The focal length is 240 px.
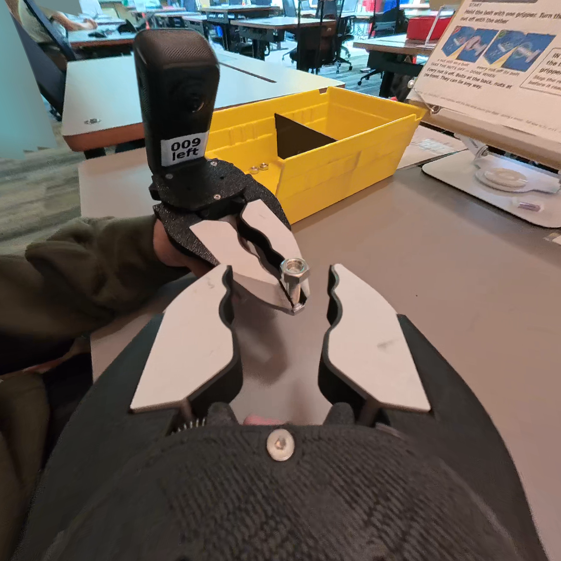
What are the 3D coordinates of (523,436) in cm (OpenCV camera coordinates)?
(18.1, 11.7, 17.6)

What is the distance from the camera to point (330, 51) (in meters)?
2.96

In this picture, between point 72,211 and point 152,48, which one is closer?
point 152,48

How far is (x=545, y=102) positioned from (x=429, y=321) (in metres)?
0.29

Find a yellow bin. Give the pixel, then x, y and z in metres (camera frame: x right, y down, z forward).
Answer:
[334,176], at (0.075, -0.146, 0.330)

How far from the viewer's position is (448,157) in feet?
1.56

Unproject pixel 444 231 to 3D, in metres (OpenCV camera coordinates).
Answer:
(0.231, -0.068, 0.331)

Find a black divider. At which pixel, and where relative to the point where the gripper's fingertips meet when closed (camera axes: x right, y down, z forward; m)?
(297, 136), offset (0.030, -0.242, 0.266)

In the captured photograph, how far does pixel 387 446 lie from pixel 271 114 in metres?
0.51

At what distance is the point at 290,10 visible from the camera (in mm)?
3735

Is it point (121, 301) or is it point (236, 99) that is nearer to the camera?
point (121, 301)

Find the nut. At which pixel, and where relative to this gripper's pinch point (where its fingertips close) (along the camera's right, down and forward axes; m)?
(294,267), offset (0.009, 0.000, 0.006)

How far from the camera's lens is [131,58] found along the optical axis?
3.857ft

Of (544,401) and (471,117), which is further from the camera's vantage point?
(471,117)

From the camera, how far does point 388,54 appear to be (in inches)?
65.83

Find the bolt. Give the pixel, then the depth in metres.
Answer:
(296, 291), 0.157 metres

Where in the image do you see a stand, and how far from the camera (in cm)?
(511,180), 39.3 cm

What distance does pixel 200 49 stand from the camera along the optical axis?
0.427ft

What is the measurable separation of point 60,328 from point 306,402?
234 millimetres

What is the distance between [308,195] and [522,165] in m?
0.44

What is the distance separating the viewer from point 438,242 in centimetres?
31.7

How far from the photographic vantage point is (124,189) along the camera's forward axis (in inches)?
16.69
